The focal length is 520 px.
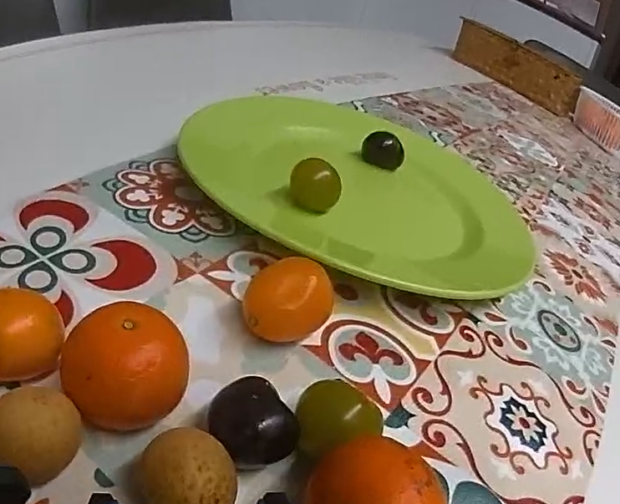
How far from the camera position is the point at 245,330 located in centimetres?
19.9

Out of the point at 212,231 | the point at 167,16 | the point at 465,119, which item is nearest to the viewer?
the point at 212,231

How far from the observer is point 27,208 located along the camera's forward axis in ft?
0.743

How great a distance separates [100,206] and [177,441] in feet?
0.515

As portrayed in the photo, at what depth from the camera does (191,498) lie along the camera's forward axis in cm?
11.6

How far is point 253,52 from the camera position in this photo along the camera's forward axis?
22.75 inches

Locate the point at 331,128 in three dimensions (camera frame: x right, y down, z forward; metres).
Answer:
(0.018, -0.091, 0.372)

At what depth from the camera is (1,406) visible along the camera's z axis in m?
0.116

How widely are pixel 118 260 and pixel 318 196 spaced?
0.352ft

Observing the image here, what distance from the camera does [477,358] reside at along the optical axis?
0.229m

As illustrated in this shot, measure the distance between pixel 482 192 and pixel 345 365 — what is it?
20.2cm

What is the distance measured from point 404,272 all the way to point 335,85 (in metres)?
0.352

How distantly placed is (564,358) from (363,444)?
0.582ft

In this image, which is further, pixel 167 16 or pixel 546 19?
pixel 546 19

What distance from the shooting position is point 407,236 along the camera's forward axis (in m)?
0.286

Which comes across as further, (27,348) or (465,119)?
(465,119)

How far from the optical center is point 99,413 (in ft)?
0.431

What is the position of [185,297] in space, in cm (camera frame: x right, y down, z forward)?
(-5.0, 1.8, 20.4)

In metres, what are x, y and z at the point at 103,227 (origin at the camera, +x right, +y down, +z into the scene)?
(-0.095, -0.014, 0.229)

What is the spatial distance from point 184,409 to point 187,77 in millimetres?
362

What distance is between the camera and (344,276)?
0.247 metres

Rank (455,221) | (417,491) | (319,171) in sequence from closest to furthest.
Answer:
(417,491) → (319,171) → (455,221)
